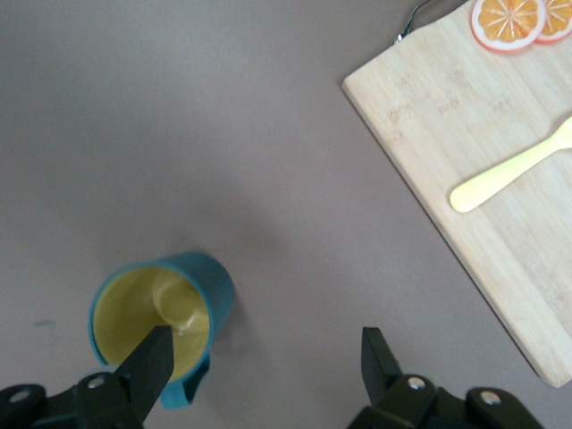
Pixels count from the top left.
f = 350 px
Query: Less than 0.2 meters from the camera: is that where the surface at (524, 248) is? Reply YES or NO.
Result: NO
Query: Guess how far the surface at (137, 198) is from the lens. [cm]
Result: Its depth is about 31.7 centimeters.
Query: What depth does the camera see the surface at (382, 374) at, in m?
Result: It's about 0.115 meters away.
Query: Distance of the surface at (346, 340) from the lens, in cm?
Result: 31.6 centimeters, roughly.
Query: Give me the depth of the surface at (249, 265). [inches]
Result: That's 12.5 inches.
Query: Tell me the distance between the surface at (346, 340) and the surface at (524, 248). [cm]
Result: It's about 17.6 centimeters.
